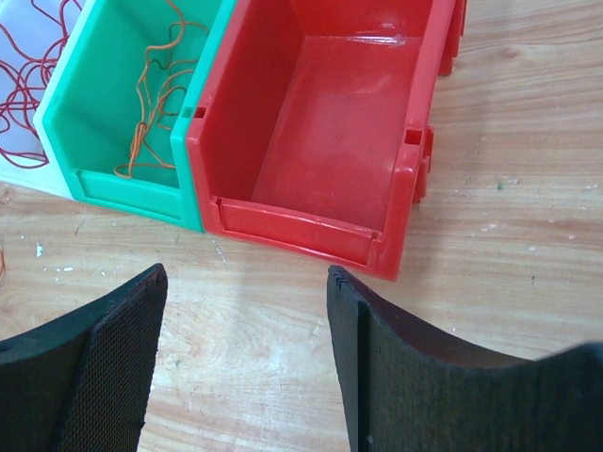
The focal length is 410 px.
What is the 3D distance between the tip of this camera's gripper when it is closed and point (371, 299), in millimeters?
54

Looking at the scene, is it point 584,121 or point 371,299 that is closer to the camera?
point 371,299

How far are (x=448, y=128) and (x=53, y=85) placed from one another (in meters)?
0.27

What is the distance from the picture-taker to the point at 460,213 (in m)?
0.24

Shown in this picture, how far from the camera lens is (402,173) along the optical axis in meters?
0.18

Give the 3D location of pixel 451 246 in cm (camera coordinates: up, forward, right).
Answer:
(-1.2, 24.0, 8.5)

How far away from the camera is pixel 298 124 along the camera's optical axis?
0.949 feet

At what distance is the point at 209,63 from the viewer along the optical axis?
22.7 centimetres

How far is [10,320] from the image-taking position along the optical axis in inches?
12.54

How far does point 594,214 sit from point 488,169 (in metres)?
0.06

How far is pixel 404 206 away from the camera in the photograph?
189 mm

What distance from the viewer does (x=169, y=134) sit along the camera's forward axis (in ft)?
1.05

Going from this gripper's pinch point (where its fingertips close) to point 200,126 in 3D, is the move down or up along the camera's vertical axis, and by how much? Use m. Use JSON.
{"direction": "up", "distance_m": 0.072}

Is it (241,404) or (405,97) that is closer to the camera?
(241,404)

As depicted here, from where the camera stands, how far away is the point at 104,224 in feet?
1.04

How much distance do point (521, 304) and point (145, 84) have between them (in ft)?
1.01

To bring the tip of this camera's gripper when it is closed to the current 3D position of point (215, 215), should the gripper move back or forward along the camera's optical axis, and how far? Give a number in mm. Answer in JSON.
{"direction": "forward", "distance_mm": 91}

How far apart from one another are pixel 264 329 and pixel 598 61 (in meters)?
0.25

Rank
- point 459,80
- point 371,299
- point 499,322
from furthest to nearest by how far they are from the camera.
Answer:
point 459,80
point 499,322
point 371,299

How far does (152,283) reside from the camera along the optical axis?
0.12 m

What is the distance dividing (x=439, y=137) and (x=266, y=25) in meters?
0.13

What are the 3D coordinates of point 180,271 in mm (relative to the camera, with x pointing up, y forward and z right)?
(-33, 285, -87)

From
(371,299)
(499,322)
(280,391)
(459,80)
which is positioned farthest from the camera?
(459,80)

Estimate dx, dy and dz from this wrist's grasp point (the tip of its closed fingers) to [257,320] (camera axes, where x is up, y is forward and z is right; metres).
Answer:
(-0.042, 0.112, -0.009)

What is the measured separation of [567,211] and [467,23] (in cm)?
13.9

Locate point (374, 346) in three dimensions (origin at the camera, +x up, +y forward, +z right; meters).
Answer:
(-0.026, 0.090, 0.016)

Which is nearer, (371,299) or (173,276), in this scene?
(371,299)
